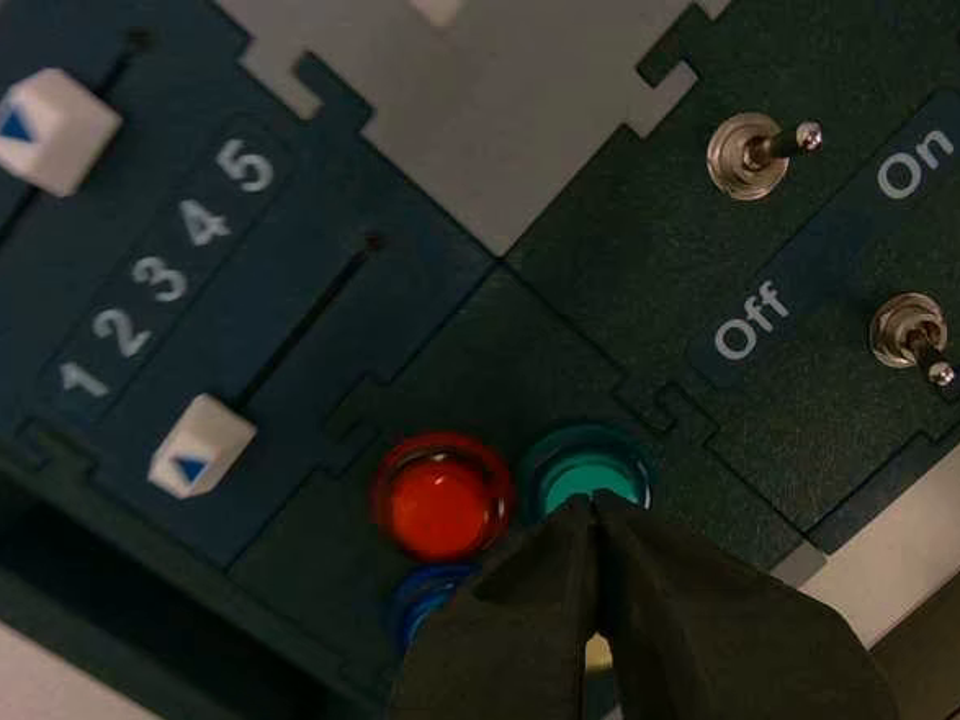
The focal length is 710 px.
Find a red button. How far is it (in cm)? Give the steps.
Location: (444, 491)
Edge pixels: (373, 497), (511, 497)
Size in the image = 511 - 373 = 138 px
Physical size ~ 3.1 cm
Depth = focal length * physical size / size in the image = 710 * 3.1 / 138 = 15.9 cm
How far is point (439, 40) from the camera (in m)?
0.14
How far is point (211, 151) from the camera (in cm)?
13.9
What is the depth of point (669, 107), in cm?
14.1
